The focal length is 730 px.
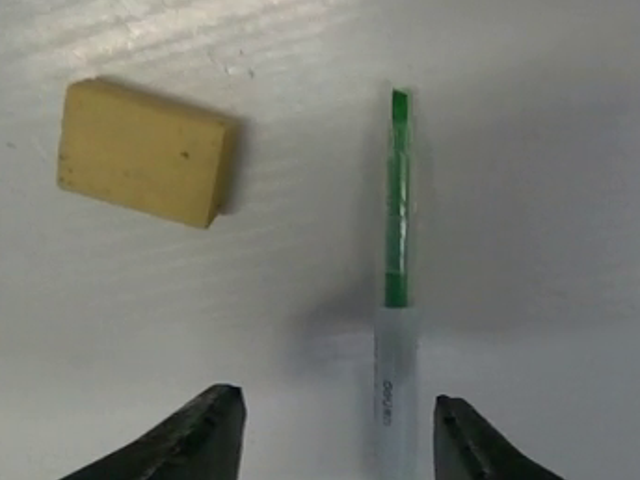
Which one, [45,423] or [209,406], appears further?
[45,423]

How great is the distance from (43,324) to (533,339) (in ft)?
0.387

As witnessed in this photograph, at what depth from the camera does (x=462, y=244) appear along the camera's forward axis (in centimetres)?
16.2

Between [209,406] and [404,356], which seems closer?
[209,406]

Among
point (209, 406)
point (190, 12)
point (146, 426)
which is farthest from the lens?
point (146, 426)

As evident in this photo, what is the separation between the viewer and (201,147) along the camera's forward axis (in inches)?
5.92

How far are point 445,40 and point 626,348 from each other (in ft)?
0.265

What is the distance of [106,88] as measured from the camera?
0.500 ft

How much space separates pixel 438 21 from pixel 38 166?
0.092m

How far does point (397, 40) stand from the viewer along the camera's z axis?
151 millimetres

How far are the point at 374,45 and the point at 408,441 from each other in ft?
0.308

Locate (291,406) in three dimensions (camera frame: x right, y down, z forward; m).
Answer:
(-0.007, 0.042, 0.180)

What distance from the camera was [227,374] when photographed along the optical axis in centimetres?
17.9

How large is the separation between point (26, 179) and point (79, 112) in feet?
0.093

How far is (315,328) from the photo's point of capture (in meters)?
0.172

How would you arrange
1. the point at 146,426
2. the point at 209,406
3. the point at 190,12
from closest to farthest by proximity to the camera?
1. the point at 209,406
2. the point at 190,12
3. the point at 146,426

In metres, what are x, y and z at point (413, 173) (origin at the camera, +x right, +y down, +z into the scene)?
(0.020, -0.014, 0.158)

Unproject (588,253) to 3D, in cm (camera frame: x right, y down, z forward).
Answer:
(5.9, 0.3, 15.9)

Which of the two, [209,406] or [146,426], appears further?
[146,426]

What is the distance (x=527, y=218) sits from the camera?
0.158 meters

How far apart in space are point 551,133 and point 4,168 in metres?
0.120

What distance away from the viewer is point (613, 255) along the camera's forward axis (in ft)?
0.519

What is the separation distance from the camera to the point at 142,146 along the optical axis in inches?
5.96
